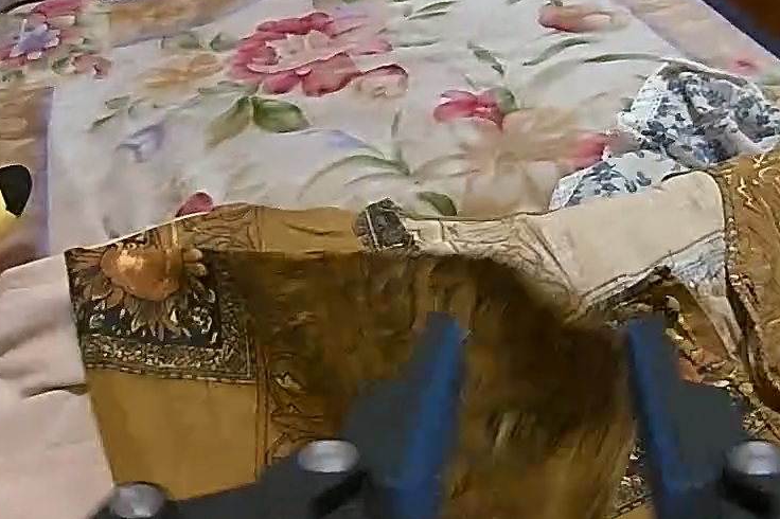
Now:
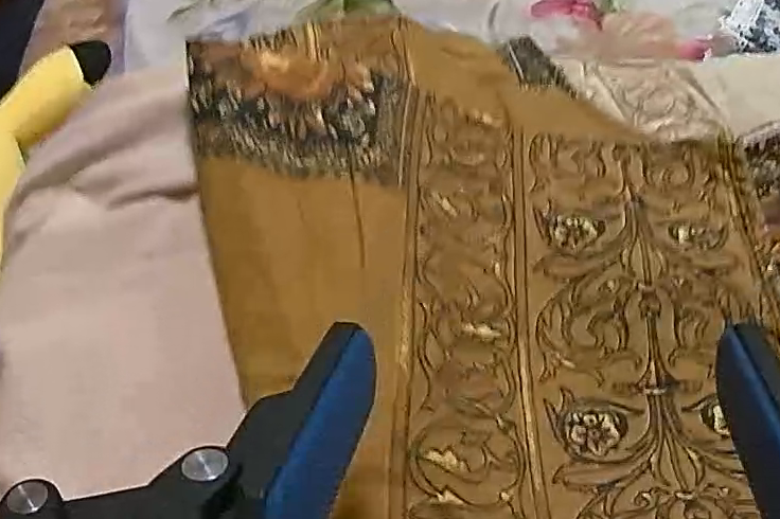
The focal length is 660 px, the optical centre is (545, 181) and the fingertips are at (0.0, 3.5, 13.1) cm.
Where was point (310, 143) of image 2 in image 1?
[168, 344]
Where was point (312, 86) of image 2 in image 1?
[163, 285]
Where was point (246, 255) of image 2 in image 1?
[127, 453]
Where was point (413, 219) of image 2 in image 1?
[264, 409]
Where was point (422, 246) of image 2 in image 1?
[272, 434]
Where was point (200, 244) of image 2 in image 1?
[95, 434]
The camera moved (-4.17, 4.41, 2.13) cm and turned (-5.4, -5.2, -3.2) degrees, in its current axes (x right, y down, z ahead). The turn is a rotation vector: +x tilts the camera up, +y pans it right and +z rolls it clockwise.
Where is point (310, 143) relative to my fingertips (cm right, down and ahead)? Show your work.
In image 1: (168, 344)
Lens distortion: too large to triangulate
Estimated depth ≈ 19.9 cm
Right of the camera ≈ -7.4 cm
Down from the camera ≈ -1.2 cm
From the fingertips = (right, down, depth) − fingertips = (-7.4, -1.2, 19.9) − (0.0, 3.5, 13.1) = (-7.4, -4.7, 6.8) cm
Between the fingers? no
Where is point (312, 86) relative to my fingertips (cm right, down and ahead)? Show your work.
In image 1: (163, 285)
Lens distortion: too large to triangulate
Estimated depth ≈ 20.9 cm
Right of the camera ≈ -7.8 cm
Down from the camera ≈ -3.2 cm
From the fingertips = (right, down, depth) − fingertips = (-7.8, -3.2, 20.9) − (0.0, 3.5, 13.1) = (-7.8, -6.7, 7.8) cm
Between the fingers? no
